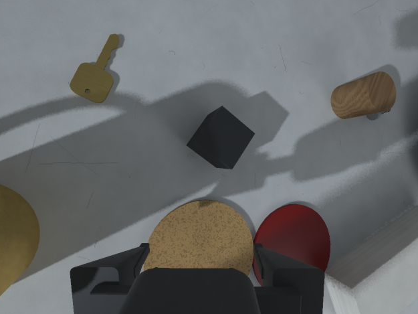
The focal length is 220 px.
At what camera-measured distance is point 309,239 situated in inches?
9.29

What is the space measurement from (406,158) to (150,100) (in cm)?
33.9

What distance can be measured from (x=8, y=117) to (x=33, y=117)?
0.015m

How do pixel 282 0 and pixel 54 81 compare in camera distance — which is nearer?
pixel 54 81

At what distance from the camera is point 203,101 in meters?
0.204

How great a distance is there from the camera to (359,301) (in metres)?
0.215

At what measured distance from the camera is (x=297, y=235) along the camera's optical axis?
0.757ft

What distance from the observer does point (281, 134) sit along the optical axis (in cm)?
23.1

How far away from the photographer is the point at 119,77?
180mm

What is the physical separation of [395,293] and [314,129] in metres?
0.194

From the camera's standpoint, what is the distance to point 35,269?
16.0 centimetres

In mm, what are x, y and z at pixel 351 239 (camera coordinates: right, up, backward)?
(171, -99, -261)

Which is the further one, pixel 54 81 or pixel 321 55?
pixel 321 55

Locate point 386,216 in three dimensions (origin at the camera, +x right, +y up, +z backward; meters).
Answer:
(0.229, -0.077, -0.281)

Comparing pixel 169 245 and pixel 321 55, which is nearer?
pixel 169 245

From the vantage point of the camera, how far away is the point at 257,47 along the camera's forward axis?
22.3 cm

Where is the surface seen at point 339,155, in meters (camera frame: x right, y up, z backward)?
(0.154, 0.002, -0.257)

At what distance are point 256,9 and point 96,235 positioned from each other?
26.1 centimetres

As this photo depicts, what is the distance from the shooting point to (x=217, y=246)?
0.662 feet

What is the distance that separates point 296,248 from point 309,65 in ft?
0.662

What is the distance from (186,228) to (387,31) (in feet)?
1.165
